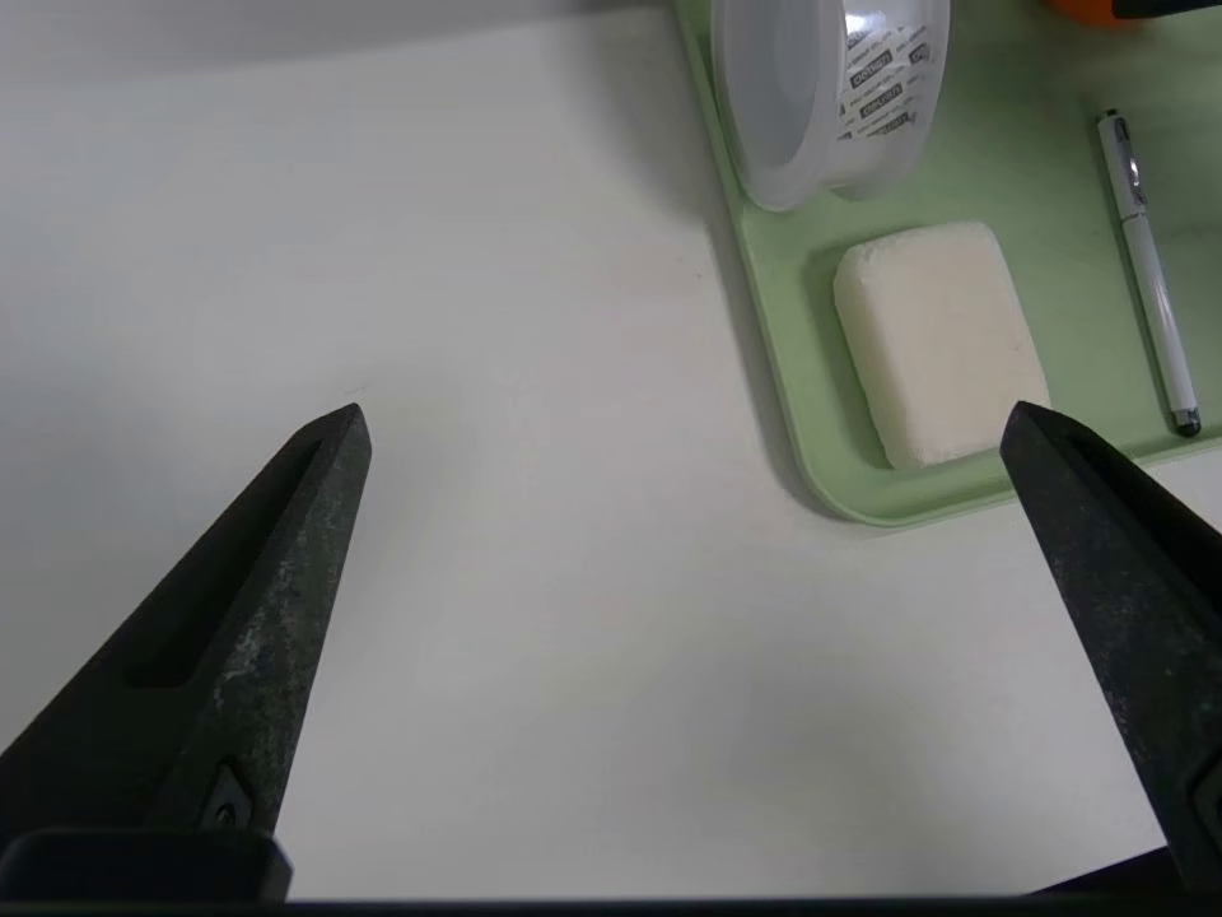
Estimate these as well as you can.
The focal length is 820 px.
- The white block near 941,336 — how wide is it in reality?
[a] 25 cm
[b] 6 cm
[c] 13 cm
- b
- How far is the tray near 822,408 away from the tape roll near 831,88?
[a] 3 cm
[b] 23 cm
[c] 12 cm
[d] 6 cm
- c
